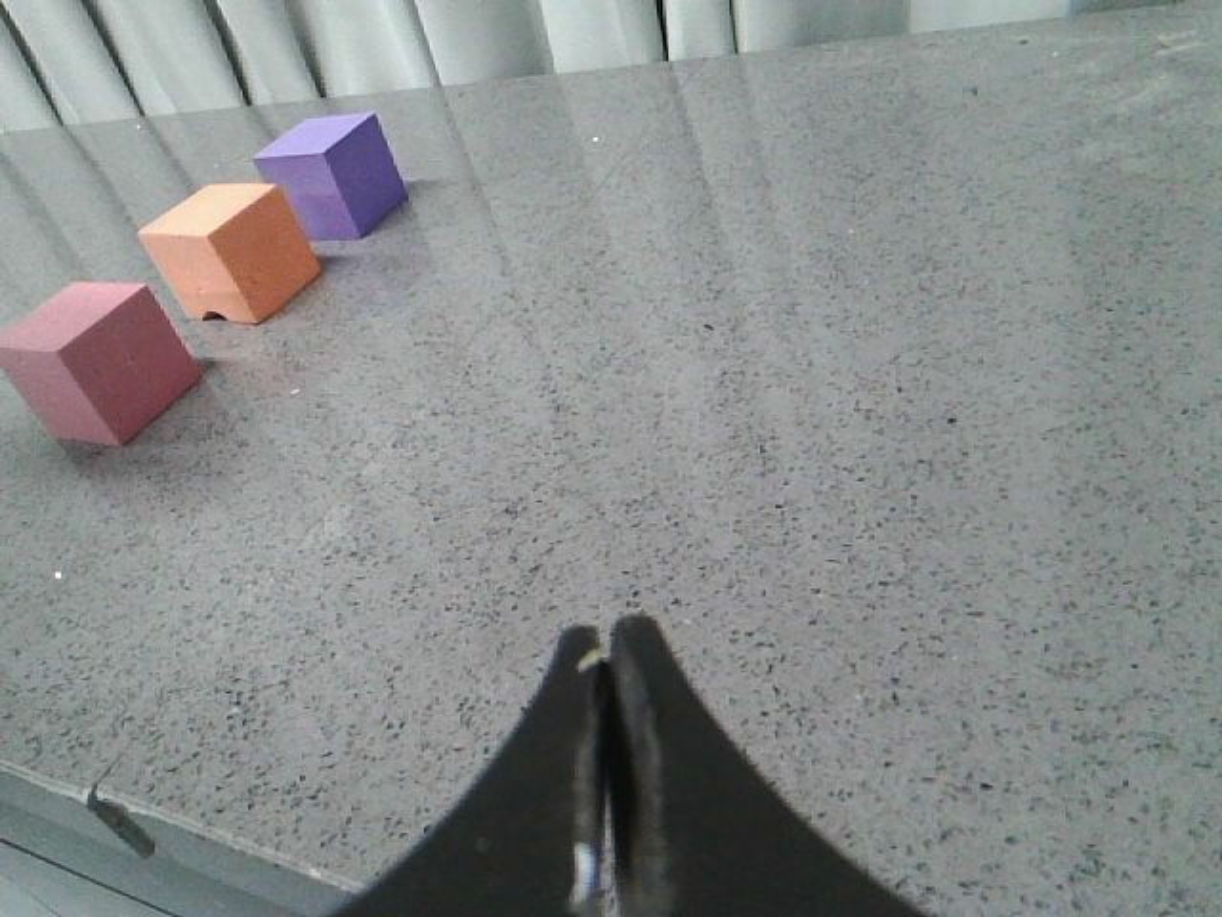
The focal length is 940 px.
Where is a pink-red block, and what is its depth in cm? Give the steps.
Location: (100, 362)
Edges: (52, 296), (144, 425)
Size in pixels = sqrt((144 - 52)**2 + (425 - 296)**2) = 158 px
Actual size ~ 7.9 cm
Depth = focal length * actual size / size in pixels = 940 * 7.9 / 158 = 47.0 cm
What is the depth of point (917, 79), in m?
0.587
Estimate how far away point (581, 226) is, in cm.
54.2
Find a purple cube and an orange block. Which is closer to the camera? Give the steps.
Purple cube: at (333, 163), depth ~ 57.5 cm
Orange block: at (231, 249), depth ~ 51.9 cm
Depths: 51.9 < 57.5
Closer: orange block
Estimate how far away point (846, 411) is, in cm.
36.3
